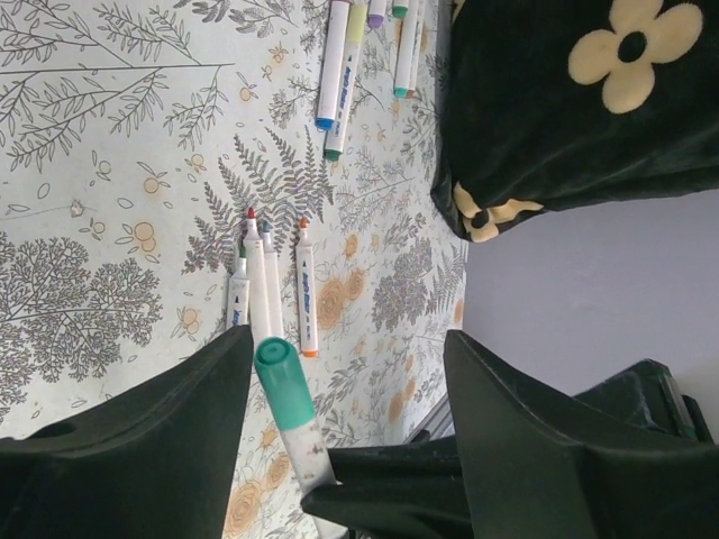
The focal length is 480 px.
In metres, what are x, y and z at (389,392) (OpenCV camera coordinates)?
(0.034, 0.141, 0.554)

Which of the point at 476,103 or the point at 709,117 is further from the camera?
the point at 476,103

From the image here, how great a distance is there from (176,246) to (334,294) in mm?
174

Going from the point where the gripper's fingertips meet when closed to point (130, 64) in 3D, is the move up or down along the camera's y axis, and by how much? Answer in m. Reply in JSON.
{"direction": "up", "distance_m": 0.118}

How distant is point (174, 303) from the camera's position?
27.2 centimetres

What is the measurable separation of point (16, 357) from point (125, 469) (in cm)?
18.0

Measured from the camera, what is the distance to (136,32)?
0.753ft

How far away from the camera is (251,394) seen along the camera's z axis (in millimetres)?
342

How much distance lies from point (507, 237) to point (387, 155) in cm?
35.7

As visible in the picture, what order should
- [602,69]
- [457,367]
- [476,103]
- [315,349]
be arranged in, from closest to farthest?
1. [457,367]
2. [315,349]
3. [602,69]
4. [476,103]

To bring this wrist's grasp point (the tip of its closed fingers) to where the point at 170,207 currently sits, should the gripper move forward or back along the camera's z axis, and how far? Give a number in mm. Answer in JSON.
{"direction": "forward", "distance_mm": 112}

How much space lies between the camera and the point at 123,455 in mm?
65

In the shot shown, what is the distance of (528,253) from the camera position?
744 millimetres

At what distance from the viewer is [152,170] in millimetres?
248

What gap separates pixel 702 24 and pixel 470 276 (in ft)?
1.511

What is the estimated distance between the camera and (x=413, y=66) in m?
0.463

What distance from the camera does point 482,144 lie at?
0.534 meters

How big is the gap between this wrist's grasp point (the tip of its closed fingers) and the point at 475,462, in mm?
54

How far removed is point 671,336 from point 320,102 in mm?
612

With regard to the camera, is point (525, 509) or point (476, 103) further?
point (476, 103)

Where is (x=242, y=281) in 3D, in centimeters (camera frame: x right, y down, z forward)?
(-7.4, 0.7, 30.4)

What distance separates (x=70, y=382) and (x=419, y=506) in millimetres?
172

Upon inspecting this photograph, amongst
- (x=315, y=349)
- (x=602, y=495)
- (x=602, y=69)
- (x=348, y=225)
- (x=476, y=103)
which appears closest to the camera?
(x=602, y=495)

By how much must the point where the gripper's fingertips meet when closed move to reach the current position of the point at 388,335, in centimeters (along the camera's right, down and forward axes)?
(3.4, 5.1, 37.8)

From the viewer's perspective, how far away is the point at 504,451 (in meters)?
0.090

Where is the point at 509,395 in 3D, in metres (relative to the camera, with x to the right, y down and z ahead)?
(0.028, 0.024, 0.091)

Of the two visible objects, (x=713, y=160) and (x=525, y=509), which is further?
(x=713, y=160)
